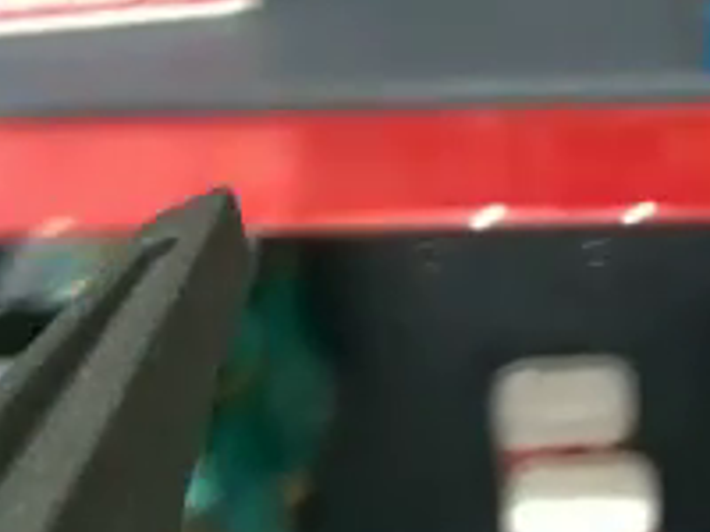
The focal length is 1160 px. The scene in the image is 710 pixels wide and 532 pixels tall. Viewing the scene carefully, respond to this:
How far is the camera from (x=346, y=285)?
79.6cm

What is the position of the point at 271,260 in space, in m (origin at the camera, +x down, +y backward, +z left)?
(-0.003, -0.698, 0.045)

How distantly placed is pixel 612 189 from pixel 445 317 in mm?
421

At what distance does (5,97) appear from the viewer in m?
0.422

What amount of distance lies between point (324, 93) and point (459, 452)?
1.339 feet

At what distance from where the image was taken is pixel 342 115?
396mm

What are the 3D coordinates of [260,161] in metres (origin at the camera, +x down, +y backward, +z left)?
(-0.035, -0.407, 0.030)

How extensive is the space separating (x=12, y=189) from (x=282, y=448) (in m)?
0.314

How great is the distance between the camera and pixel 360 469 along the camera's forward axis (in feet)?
2.501

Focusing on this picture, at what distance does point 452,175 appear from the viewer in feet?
1.303

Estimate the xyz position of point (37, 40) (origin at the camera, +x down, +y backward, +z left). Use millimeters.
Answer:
(-80, -450, 109)

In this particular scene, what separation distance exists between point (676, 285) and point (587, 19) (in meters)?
0.374

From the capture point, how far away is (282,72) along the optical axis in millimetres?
412

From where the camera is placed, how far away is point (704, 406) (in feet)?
2.471

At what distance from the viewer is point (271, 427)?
0.690m

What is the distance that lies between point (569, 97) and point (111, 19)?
17.4 cm

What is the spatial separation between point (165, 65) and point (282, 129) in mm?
53

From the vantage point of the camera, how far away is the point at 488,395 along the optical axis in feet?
2.584
